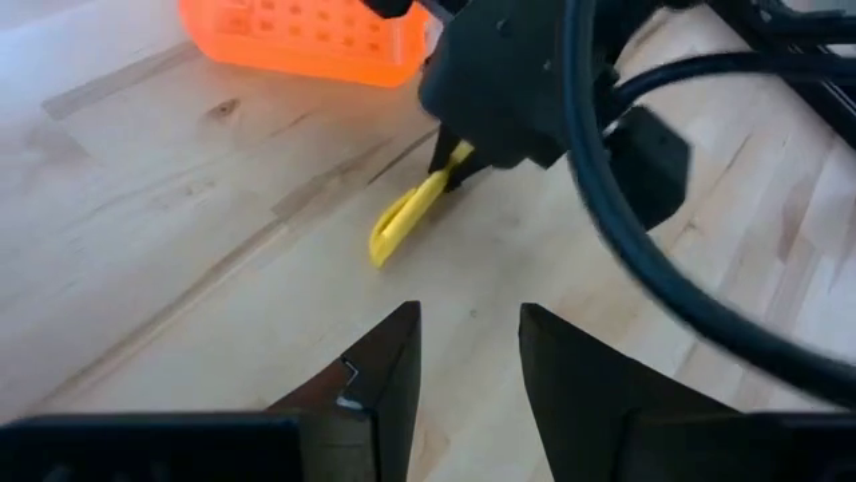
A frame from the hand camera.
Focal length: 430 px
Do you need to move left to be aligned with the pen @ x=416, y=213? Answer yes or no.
yes
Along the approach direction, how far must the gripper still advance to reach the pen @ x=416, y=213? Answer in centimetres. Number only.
13.8
